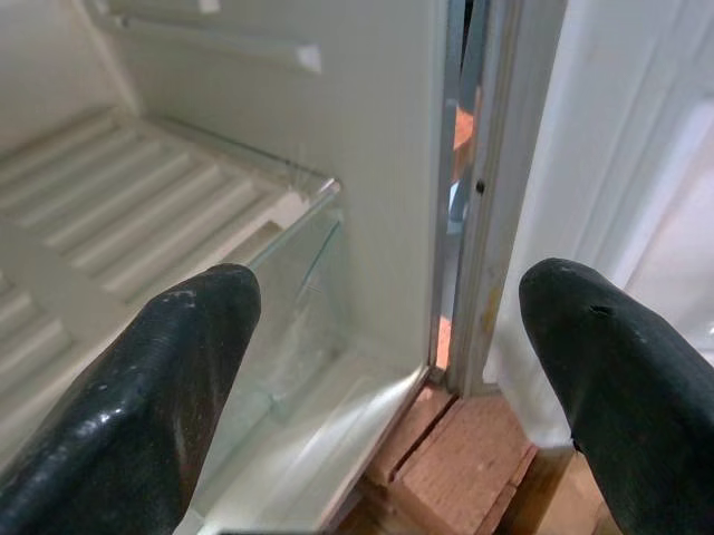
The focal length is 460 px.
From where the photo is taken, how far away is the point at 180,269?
0.926 ft

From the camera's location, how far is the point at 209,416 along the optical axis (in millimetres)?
77

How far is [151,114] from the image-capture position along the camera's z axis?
447mm

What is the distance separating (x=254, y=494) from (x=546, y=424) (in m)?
0.266

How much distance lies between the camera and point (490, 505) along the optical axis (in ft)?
1.541

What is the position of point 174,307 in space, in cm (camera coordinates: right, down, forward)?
(-2.9, 0.6, 7.1)

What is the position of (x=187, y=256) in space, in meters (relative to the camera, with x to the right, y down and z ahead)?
(-0.110, -0.005, 0.289)

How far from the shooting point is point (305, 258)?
375 millimetres

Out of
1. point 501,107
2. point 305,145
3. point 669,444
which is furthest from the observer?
point 305,145

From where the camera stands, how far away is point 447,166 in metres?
0.305

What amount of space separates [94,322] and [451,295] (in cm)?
27.2

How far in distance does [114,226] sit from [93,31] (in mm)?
236

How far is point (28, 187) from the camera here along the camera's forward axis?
0.349 meters

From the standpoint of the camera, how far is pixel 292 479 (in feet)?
1.398

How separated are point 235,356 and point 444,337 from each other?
381 mm

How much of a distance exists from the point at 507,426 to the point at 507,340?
15.7 cm

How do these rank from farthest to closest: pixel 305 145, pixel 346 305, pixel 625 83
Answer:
pixel 346 305, pixel 305 145, pixel 625 83

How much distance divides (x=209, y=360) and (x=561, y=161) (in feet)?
0.794

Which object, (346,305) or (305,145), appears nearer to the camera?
(305,145)

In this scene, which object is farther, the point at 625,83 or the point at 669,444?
the point at 625,83

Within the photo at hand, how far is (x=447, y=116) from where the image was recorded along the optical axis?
0.912 ft

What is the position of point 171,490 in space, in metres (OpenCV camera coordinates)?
(-0.027, 0.032, 0.065)

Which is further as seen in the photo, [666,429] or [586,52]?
[586,52]
